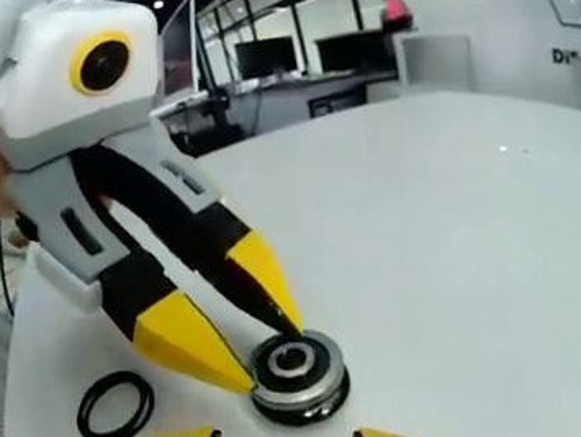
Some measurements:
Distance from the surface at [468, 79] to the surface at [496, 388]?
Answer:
about 179.3 cm
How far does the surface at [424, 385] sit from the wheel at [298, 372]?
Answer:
about 5.7 cm
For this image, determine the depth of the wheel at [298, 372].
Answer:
about 12.5 cm
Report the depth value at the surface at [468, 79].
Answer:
about 150.1 cm
